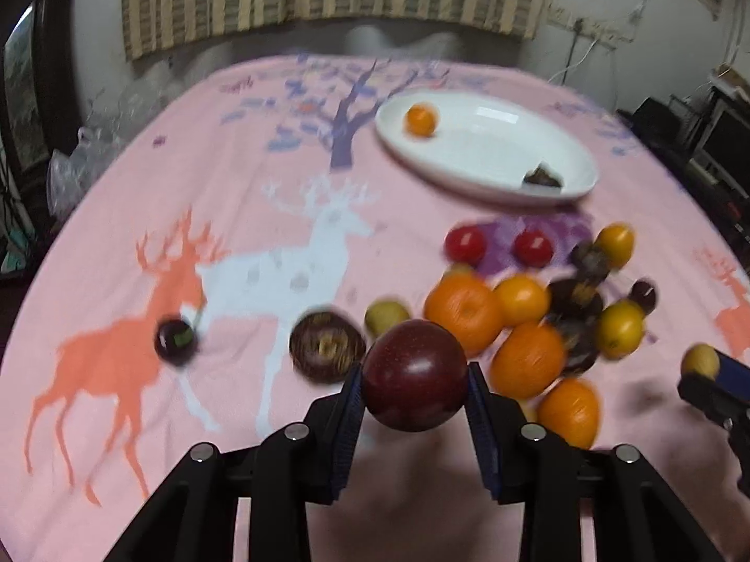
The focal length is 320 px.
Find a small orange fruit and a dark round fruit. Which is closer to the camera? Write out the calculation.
Small orange fruit: pixel (529, 360), depth ≈ 15.0 cm
Dark round fruit: pixel (413, 378), depth ≈ 9.5 cm
Depths: 9.5 < 15.0
Closer to the camera: dark round fruit
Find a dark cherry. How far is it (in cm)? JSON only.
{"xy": [175, 341], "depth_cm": 14.4}
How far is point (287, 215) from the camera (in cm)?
24.2
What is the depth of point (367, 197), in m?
0.265
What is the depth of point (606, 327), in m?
0.185
